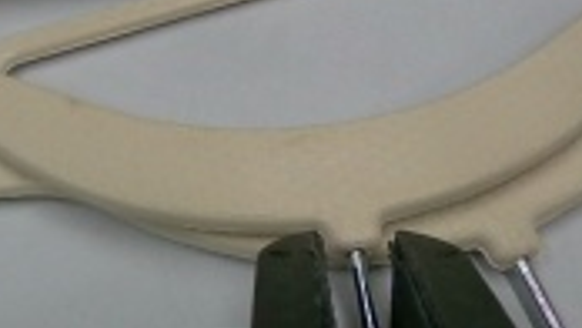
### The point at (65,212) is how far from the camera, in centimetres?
It's roughly 12 cm from the lens.

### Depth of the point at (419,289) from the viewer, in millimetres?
It's 81 mm away.

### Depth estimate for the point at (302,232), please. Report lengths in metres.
The camera is 0.10 m from the point at (302,232).

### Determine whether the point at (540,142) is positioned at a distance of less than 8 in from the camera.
Yes.

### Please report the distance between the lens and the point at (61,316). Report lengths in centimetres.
Depth: 11 cm.

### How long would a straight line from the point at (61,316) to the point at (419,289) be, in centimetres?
approx 6 cm

